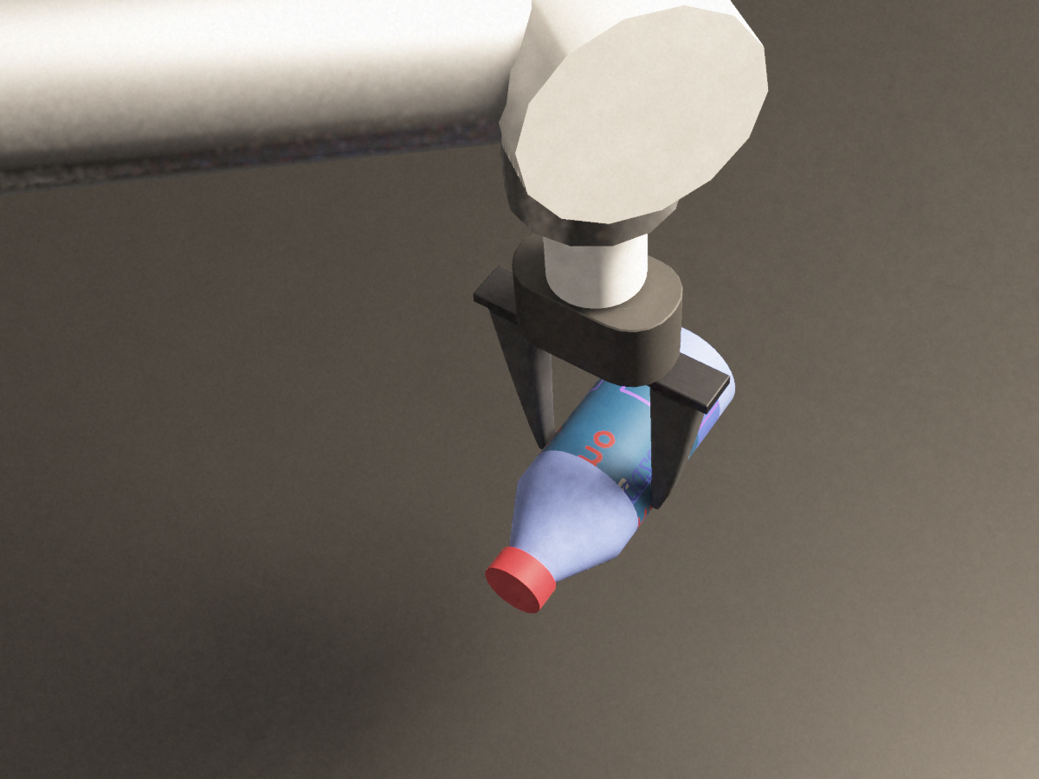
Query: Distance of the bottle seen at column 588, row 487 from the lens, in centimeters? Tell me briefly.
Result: The camera sees the bottle seen at column 588, row 487 at a depth of 68.8 cm.
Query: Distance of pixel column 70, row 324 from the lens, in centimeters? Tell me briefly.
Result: The camera sees pixel column 70, row 324 at a depth of 107.7 cm.
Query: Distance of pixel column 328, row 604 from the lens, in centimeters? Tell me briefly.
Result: The camera sees pixel column 328, row 604 at a depth of 93.8 cm.
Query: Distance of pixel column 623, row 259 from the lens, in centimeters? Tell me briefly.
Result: The camera sees pixel column 623, row 259 at a depth of 58.1 cm.
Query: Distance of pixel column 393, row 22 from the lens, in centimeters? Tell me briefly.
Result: The camera sees pixel column 393, row 22 at a depth of 45.7 cm.
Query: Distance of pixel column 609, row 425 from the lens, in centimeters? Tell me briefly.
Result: The camera sees pixel column 609, row 425 at a depth of 70.6 cm.
